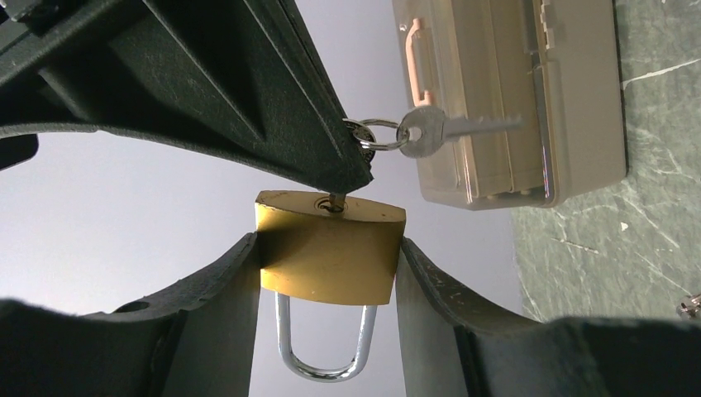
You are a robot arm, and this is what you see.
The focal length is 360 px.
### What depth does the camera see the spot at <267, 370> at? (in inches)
About 27.4 inches from the camera.

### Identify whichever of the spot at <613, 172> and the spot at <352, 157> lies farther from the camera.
That's the spot at <613, 172>.

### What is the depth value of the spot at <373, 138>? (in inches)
Depth: 4.8 inches.

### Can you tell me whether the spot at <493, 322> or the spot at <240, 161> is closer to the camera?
Should be the spot at <493, 322>.

